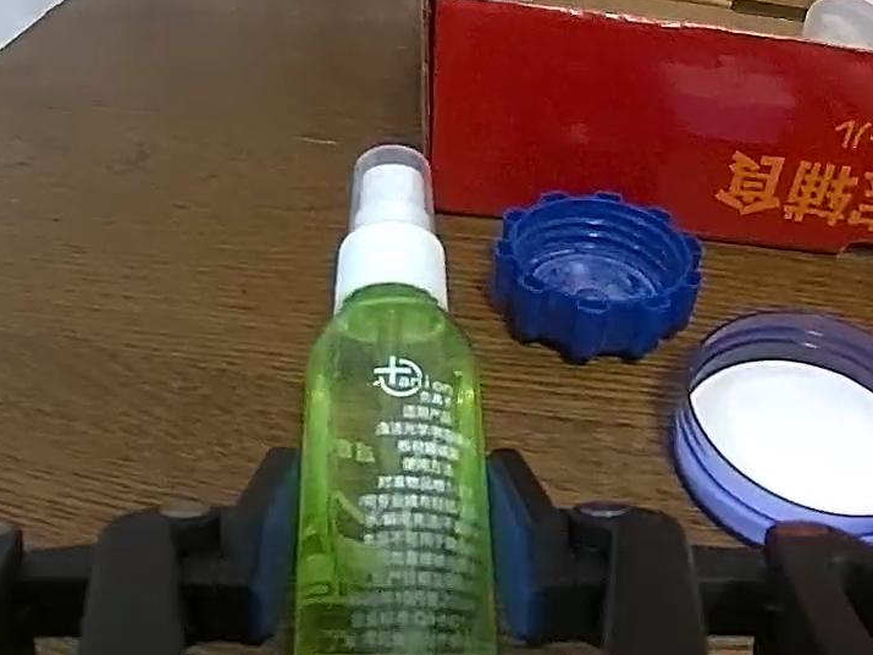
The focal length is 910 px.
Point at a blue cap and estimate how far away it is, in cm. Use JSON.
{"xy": [592, 273], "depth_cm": 23.2}
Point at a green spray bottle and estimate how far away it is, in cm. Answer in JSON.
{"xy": [391, 507], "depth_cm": 13.3}
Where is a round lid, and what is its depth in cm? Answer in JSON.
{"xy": [807, 428], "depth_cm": 20.0}
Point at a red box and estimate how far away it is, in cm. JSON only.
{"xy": [830, 153], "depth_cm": 24.0}
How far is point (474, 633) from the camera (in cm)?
12.5
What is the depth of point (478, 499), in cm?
13.9
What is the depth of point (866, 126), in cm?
23.3
